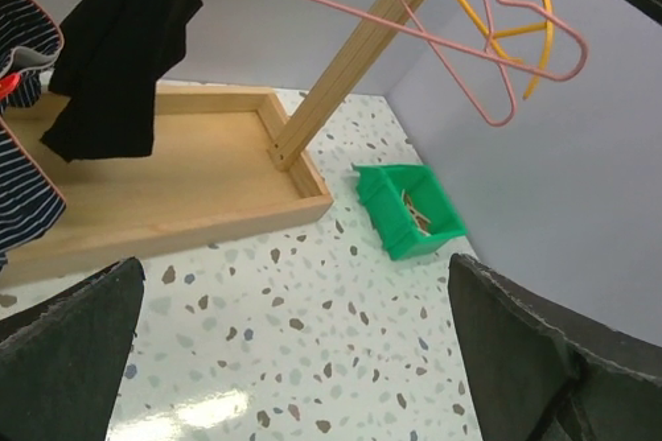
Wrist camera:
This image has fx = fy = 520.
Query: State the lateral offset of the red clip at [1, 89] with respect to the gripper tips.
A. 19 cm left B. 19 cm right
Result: A.
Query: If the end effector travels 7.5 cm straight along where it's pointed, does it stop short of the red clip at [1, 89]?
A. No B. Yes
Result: B.
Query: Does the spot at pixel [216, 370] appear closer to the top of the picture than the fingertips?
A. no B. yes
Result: A.
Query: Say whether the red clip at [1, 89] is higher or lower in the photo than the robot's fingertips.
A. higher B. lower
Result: A.
